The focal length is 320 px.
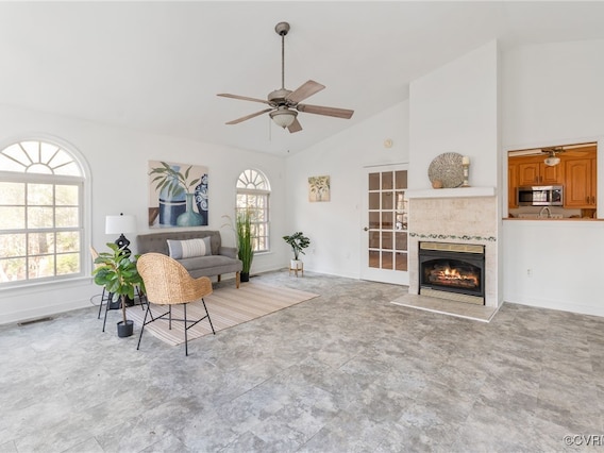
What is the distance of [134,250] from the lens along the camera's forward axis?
482 centimetres

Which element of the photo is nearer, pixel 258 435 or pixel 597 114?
pixel 258 435

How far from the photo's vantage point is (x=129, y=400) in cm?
216

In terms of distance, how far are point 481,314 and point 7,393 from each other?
184 inches

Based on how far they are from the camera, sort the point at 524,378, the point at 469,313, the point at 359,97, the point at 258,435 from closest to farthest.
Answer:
the point at 258,435 → the point at 524,378 → the point at 469,313 → the point at 359,97

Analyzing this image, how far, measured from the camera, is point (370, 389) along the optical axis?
2.33m

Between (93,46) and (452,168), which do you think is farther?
(452,168)

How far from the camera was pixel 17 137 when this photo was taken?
3705 millimetres

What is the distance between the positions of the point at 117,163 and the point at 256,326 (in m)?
3.23

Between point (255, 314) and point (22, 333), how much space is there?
8.39 feet

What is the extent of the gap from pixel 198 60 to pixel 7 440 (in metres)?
3.58

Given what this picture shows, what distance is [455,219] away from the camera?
4.62 m

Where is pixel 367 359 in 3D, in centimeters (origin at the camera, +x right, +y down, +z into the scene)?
(57, 117, 280)

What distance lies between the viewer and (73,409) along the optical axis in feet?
6.72

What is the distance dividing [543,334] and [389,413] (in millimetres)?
2379

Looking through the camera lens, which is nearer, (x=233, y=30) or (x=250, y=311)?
(x=233, y=30)

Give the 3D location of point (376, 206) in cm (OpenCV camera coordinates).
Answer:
(139, -37, 600)

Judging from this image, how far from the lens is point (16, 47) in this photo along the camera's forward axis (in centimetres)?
280

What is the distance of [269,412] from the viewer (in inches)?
80.8

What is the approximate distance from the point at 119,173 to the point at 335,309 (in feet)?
12.2

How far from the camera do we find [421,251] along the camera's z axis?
4880mm

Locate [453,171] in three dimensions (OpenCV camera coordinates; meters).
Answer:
(2.09, -0.76, 4.49)

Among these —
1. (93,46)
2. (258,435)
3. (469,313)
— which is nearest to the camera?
(258,435)
